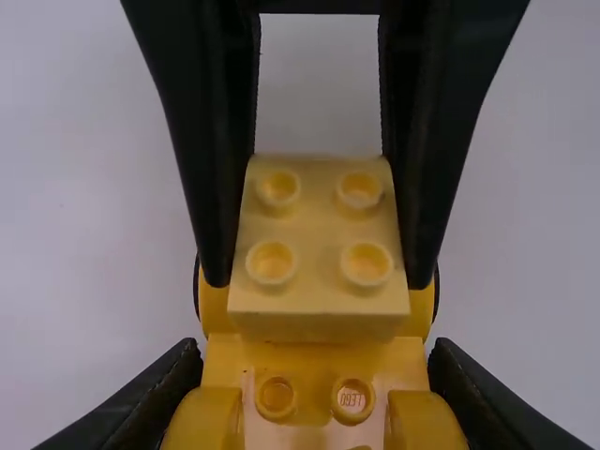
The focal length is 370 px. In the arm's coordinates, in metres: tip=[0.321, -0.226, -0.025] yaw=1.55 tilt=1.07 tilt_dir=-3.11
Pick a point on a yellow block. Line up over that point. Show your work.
Yellow block: at (320, 277)
Where the gripper would land: (309, 361)
Gap right in the picture ~ 0.006 m
Gap up in the picture ~ 0.006 m
Picture right, in the arm's axes = (cos(yaw), sin(yaw)) = (cos(1.55), sin(1.55)) = (0.021, 1.000)
Picture up, in the arm's axes = (-sin(yaw), cos(yaw)) = (-1.000, 0.021)
Move = gap right * picture right + gap up * picture up = 0.006 * (0.021, 1.000) + 0.006 * (-1.000, 0.021) = (-0.006, 0.006) m
New position = tip + move = (0.321, -0.226) + (-0.006, 0.006) = (0.315, -0.220) m
Distance to move = sqrt((-0.006)**2 + 0.006**2) = 0.008 m
Already lined up (within 0.02 m)? 0.008 < 0.02, so yes
